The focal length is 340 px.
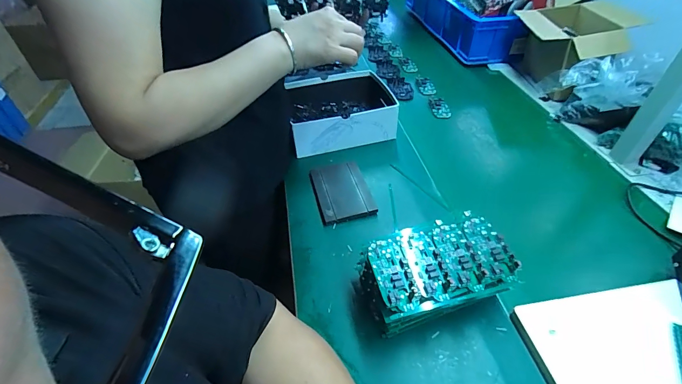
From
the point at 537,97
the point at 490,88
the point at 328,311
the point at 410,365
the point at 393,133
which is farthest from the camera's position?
the point at 490,88

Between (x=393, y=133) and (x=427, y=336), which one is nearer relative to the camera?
(x=427, y=336)

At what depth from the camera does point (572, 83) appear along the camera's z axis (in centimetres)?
79.1

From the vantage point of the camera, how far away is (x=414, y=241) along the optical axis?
46.7 cm

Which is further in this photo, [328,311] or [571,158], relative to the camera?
[571,158]

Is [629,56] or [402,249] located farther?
[629,56]

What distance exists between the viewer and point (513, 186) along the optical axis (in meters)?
0.990

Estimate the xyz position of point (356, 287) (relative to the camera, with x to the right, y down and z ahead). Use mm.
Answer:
(23, 145, 517)

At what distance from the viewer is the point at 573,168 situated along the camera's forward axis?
2.789 ft

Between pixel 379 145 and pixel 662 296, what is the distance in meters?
0.533

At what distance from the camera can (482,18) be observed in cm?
98.7

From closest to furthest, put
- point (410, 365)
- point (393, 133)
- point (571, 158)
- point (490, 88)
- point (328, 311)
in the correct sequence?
point (410, 365) → point (328, 311) → point (393, 133) → point (571, 158) → point (490, 88)

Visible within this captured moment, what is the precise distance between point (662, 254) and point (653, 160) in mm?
228

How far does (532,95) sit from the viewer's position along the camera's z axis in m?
0.959

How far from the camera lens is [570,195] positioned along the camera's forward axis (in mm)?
871

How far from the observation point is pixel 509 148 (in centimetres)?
98.6

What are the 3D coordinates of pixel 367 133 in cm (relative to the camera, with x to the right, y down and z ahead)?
(5.7, -12.7, 73.9)

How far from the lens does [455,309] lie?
1.602 feet

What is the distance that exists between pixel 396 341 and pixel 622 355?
0.923 feet

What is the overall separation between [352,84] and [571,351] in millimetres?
670

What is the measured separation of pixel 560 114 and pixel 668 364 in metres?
0.633

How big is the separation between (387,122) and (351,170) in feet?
0.451

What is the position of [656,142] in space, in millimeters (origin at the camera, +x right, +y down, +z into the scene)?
(657, -104, 707)
